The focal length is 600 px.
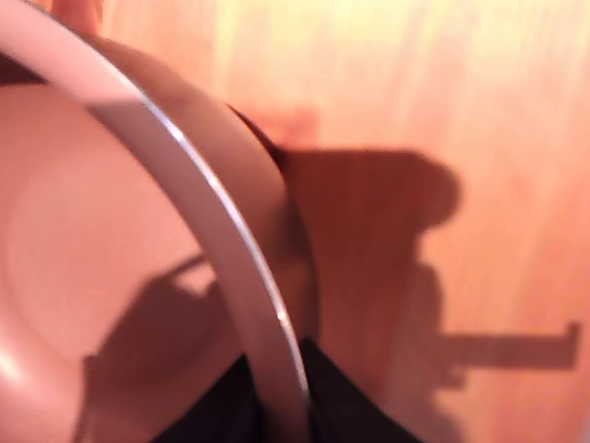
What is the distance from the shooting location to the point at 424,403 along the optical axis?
10.65 inches

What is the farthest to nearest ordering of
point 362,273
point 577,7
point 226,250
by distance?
point 362,273
point 577,7
point 226,250

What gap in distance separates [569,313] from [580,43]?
105 millimetres

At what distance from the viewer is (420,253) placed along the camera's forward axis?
0.828 ft

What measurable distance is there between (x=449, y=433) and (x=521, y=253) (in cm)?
8.8

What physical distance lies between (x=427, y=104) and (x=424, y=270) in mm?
68

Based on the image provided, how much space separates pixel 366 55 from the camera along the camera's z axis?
0.233m

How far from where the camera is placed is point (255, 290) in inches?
3.87

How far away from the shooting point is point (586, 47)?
0.731 feet

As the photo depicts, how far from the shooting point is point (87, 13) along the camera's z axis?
24.3 cm

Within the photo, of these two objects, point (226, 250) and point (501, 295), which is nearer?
point (226, 250)

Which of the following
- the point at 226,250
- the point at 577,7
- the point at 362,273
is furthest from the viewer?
the point at 362,273

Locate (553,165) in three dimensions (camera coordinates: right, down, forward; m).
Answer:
(0.098, -0.021, 0.236)

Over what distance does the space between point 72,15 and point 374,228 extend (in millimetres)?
153

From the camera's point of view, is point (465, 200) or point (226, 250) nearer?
point (226, 250)

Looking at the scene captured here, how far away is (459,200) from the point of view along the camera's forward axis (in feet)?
0.800

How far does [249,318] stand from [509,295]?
179 mm

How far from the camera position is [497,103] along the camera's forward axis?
0.232m

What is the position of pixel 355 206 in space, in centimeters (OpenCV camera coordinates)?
(2.5, -0.6, 25.1)

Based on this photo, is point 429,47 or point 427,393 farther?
point 427,393

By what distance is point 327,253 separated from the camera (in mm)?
258

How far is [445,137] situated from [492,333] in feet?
0.278

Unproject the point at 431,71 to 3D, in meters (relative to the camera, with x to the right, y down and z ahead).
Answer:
(0.051, -0.057, 0.232)
